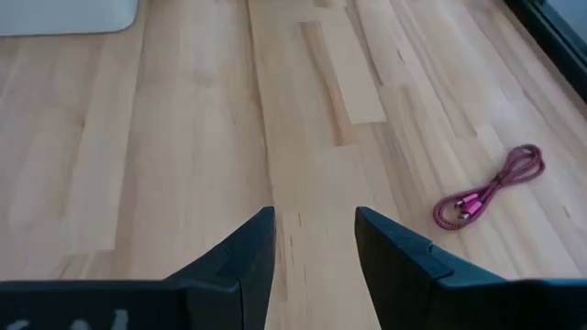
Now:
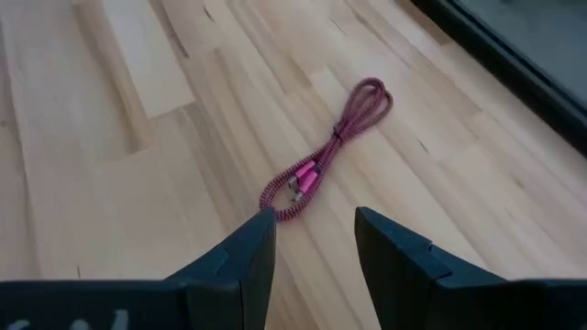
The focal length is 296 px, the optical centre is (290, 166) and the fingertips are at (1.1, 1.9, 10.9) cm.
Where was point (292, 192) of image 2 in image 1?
[458, 212]
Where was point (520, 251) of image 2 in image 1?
out of view
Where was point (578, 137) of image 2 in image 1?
out of view
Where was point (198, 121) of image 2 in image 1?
[387, 137]
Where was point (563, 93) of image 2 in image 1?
out of view
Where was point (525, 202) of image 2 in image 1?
out of view
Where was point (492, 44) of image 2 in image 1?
out of view
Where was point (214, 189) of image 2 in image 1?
[397, 192]
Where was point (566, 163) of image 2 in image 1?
out of view
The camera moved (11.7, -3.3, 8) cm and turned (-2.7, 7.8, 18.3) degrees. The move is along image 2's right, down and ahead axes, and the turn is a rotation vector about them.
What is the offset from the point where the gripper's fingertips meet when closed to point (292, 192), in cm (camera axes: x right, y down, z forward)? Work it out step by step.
In image 1: (458, 212)
Lens distortion: small
Without the rotation = (458, 212) rotated by (2.7, -7.8, -18.3) degrees = (412, 150)
Parallax in x = 412 − 292 = 120 px
Pixels from centre = 412 − 290 = 122 px
Depth = (focal length × move right − pixels from centre × move ahead) / parallax = (296 × 11.7 − 122 × 8) / 120 = (3463.2 − 976) / 120 = 2487.2 / 120 = 20.7 cm
Right of the camera = (x − centre x) × depth / focal length = (292 − 290) × 20.7 / 296 = 0.1 cm
Down from the camera = (y − centre y) × depth / focal length = (192 − 166) × 20.7 / 296 = 1.8 cm
From the fingertips = (right, down, depth) − fingertips = (0.1, 1.8, 20.7) − (1.1, 1.9, 10.9) = (-1.0, -0.1, 9.8) cm
Between the fingers? no
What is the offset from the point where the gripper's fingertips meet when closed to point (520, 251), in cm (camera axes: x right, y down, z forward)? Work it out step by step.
In image 1: out of view, so can't triangulate
Depth ≈ 19.9 cm
Right of the camera ≈ 15.6 cm
Down from the camera ≈ 5.8 cm
From the fingertips = (right, down, depth) − fingertips = (15.6, 5.8, 19.9) − (1.1, 1.9, 10.9) = (14.5, 3.9, 9.0) cm
Between the fingers? no
